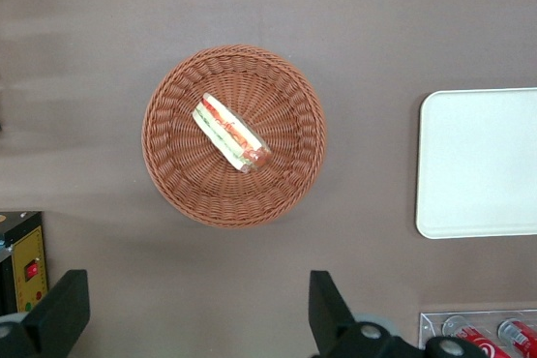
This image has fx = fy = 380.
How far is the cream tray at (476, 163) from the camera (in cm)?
65.8
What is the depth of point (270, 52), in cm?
56.9
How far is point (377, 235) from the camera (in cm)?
65.4
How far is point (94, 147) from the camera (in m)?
0.622
